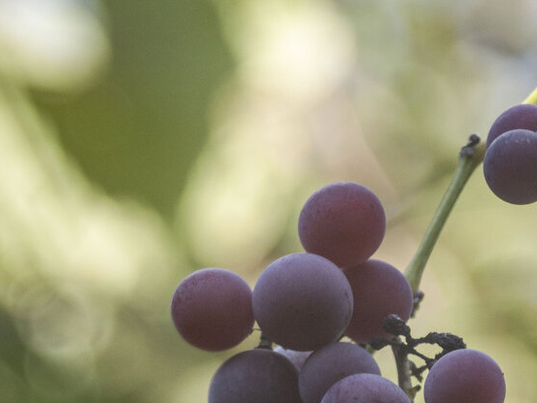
From this photo, how wide is the dark purple grape at (x=302, y=302) in inches? Format: JSON

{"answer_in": 0.6}

what is distance of the reddish grape at (x=255, y=399) to the camera
Measure in inches. Format: JSON

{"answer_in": 8.2}

